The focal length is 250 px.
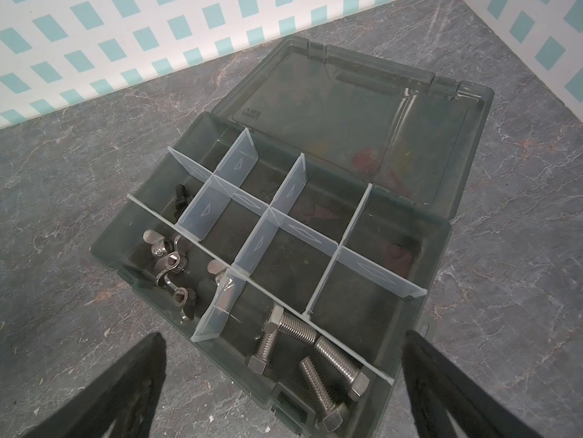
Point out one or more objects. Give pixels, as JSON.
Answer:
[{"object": "dark grey-green plastic organizer box", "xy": [431, 243]}, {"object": "short black screw", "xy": [182, 201]}]

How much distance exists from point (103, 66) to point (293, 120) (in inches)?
14.38

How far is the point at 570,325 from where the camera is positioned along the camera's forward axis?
0.730 ft

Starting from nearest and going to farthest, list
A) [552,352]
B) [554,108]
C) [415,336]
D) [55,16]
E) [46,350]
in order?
[415,336]
[552,352]
[46,350]
[554,108]
[55,16]

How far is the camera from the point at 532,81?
1.038 feet

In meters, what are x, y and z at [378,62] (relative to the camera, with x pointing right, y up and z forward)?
(0.123, 0.209, 0.346)

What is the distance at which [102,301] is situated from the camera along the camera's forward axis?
27.8cm

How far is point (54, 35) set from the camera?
35.8 centimetres

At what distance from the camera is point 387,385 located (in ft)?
0.59

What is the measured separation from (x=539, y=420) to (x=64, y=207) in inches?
21.85

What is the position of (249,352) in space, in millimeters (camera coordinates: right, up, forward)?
(-41, -120, 239)

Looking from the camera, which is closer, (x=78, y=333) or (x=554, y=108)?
(x=78, y=333)

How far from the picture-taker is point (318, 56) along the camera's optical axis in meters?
0.37

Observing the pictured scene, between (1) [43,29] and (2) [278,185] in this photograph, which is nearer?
(2) [278,185]

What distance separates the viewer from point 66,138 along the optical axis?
1.259 feet

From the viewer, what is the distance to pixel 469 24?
1.198 ft

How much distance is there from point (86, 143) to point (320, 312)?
42.6 cm

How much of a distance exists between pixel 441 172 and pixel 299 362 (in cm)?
24.5
